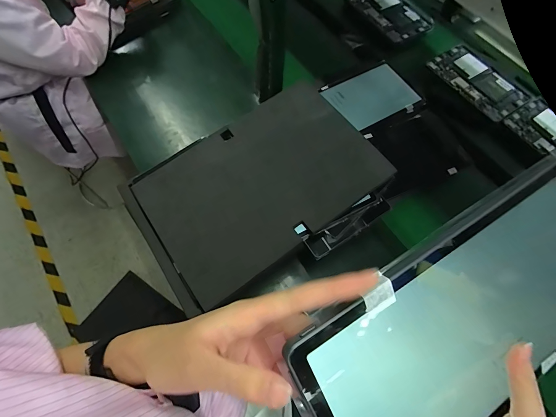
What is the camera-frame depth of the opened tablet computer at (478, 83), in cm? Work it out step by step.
Opposite edges: (440, 54), (514, 110)
Actual size parallel to the image plane ≈ 27.0 cm
Size in pixels = sqrt((514 - 440)^2 + (110 - 54)^2) = 93 px
Focal length ≈ 300 px
Depth = focal length * actual size / size in pixels = 300 * 27.0 / 93 = 87.1 cm
